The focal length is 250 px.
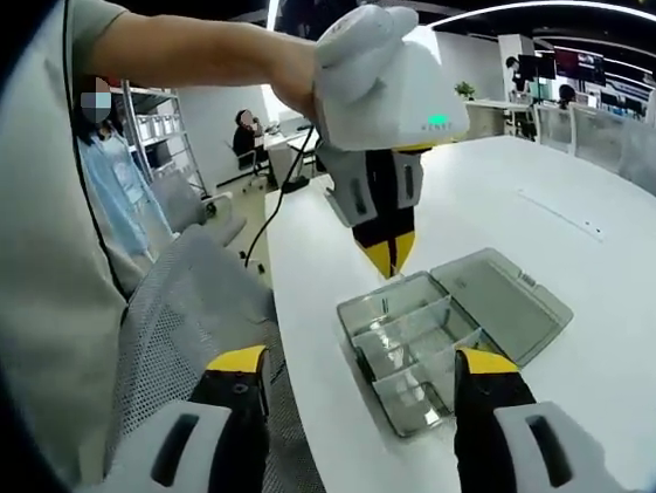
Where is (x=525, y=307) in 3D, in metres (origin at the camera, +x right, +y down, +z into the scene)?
(0.233, 0.076, 0.219)

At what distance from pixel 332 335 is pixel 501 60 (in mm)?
6491

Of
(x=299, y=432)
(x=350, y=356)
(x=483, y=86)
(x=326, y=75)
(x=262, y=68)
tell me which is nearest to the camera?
(x=326, y=75)

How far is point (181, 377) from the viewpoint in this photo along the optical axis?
19.1cm

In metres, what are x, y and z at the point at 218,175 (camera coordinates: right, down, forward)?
(-2.006, -1.261, 4.014)

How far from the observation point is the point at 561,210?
356 mm

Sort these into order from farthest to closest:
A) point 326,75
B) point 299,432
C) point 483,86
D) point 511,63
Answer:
point 483,86 → point 511,63 → point 299,432 → point 326,75

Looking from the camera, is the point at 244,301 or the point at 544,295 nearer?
the point at 544,295

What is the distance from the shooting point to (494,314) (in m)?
0.229

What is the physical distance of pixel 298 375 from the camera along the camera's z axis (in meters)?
0.256

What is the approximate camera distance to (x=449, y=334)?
0.246m

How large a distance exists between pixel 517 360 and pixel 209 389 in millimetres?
244

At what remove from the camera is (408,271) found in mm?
352

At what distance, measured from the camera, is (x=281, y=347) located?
31.3cm

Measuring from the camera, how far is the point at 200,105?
3.308 m

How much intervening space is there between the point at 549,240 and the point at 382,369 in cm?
36.3

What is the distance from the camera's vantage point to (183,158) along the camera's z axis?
2.882 metres

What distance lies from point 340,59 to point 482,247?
0.374 m

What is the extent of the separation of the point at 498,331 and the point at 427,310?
0.088 metres

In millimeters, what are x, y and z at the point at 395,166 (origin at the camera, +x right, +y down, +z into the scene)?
(50, -59, 172)

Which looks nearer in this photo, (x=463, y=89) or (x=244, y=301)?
(x=244, y=301)

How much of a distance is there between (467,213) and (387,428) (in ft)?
1.372

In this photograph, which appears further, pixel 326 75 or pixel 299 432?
pixel 299 432
